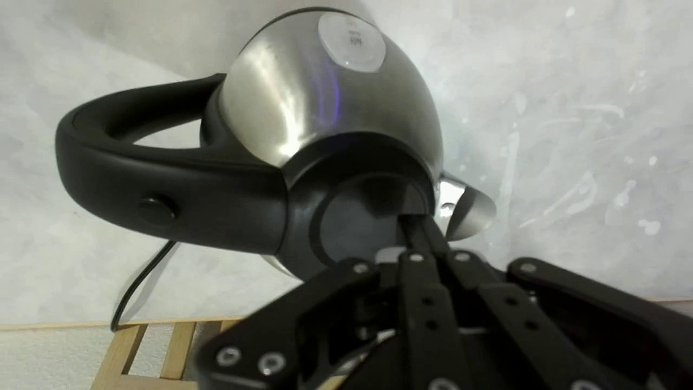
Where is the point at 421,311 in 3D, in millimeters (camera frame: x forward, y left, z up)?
(93, -18, -27)

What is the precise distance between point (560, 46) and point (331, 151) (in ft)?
1.06

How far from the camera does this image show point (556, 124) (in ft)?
1.37

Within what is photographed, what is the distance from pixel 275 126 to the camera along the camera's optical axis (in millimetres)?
181

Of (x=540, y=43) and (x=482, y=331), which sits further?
(x=540, y=43)

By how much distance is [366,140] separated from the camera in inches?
6.65

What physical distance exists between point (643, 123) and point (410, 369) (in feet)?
1.59

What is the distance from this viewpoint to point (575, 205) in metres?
0.48

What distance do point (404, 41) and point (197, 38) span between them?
182mm

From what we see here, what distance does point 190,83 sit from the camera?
0.26 m

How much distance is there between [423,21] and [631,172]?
310 mm

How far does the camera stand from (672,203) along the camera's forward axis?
0.49 meters

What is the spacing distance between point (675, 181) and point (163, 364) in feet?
2.14

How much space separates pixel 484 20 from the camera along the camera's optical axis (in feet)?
1.18

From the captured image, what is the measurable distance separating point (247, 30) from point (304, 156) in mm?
227

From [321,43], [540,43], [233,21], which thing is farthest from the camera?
[540,43]

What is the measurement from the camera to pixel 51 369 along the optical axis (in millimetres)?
526

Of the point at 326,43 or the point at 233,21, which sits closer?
the point at 326,43

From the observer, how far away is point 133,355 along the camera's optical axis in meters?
0.48

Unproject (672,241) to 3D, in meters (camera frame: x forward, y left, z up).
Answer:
(0.525, -0.429, -0.059)

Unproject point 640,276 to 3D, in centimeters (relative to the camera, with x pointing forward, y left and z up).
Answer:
(55.3, -40.9, -11.0)

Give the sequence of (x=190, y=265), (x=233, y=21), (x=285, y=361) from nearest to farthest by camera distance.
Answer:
(x=285, y=361) < (x=233, y=21) < (x=190, y=265)

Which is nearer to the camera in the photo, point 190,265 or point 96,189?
point 96,189
